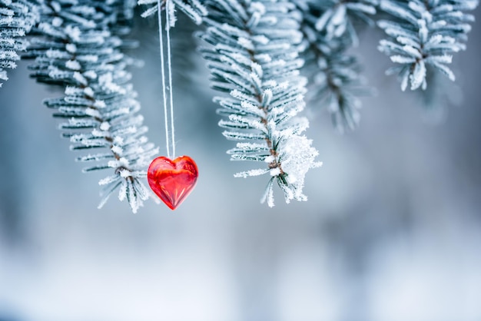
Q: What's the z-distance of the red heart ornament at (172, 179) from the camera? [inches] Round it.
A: 13
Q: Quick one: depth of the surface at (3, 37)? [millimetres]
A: 323
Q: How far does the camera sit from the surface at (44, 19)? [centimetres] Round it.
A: 34
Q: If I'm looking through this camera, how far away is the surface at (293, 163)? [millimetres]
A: 319
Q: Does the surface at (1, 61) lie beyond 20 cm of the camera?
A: yes
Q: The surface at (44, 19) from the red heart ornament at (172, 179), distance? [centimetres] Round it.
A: 12
